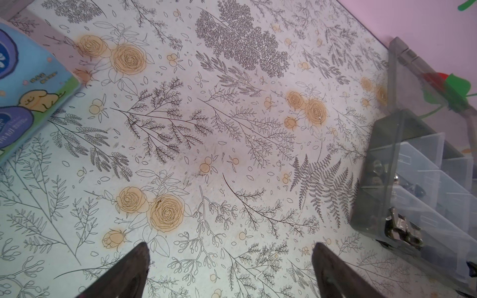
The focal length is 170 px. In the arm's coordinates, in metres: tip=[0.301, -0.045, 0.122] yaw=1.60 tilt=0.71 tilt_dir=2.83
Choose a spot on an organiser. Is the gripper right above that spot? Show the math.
Organiser: at (371, 206)
Going straight down, the gripper lands at: (203, 220)
Gap right in the picture ≈ 0.235 m
Gap up in the picture ≈ 0.011 m
Picture right, in the arm's axes = (cos(yaw), sin(yaw)) = (cos(1.60), sin(1.60)) = (-0.029, 1.000)
Picture up, in the arm's axes = (-sin(yaw), cos(yaw)) = (-1.000, -0.029)
Move = gap right × picture right + gap up × picture up = 0.235 × (-0.029, 1.000) + 0.011 × (-1.000, -0.029) = (-0.018, 0.235) m
Target = tip + move = (0.301, -0.045) + (-0.018, 0.235) = (0.283, 0.190) m
Length of the move = √((-0.018)² + 0.235²) = 0.236 m
Lined up (within 0.02 m)? 0.236 ≥ 0.02, so no
